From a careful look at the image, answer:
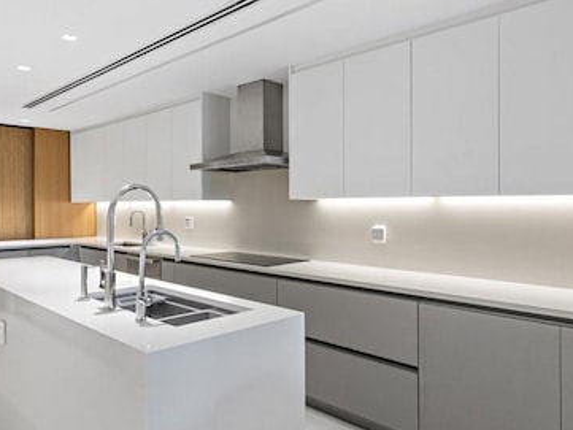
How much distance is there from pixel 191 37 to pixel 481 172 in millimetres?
1794

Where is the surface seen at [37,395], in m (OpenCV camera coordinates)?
(-1.07, 0.78, 1.89)

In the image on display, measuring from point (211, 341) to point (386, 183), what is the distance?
1.83 metres

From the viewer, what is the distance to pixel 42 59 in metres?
3.04

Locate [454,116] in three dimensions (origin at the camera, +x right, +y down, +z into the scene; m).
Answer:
(0.89, -0.54, 2.76)

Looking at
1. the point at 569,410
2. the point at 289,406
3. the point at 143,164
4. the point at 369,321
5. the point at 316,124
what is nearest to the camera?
the point at 289,406

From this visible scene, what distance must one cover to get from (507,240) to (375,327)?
0.89 metres

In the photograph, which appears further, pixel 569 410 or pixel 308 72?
pixel 308 72

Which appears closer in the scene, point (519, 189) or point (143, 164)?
point (519, 189)

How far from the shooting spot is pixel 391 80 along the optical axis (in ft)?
9.86

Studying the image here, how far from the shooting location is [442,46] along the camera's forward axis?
279 centimetres

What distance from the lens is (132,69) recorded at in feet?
11.0

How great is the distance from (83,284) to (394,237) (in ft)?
6.87

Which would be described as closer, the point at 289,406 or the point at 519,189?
the point at 289,406

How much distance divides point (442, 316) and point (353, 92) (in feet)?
4.89

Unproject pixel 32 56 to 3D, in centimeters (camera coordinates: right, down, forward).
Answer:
(-172, -108, 297)

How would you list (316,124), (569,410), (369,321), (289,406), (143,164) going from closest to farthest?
(289,406) < (569,410) < (369,321) < (316,124) < (143,164)

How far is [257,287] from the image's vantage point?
3317 millimetres

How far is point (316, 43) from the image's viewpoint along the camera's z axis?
3.03 metres

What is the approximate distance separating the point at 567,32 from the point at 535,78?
22 centimetres

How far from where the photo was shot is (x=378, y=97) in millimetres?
3061

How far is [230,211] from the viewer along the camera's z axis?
175 inches

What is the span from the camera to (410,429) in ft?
8.67
